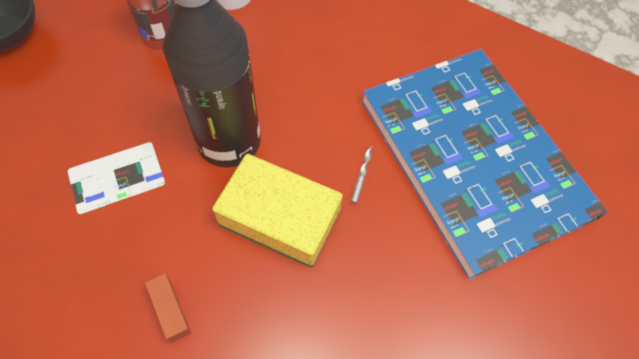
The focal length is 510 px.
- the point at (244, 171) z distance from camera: 47.7 cm
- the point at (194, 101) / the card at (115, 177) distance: 14.7 cm
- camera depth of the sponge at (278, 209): 45.9 cm
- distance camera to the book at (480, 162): 51.4 cm
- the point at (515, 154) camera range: 51.9 cm
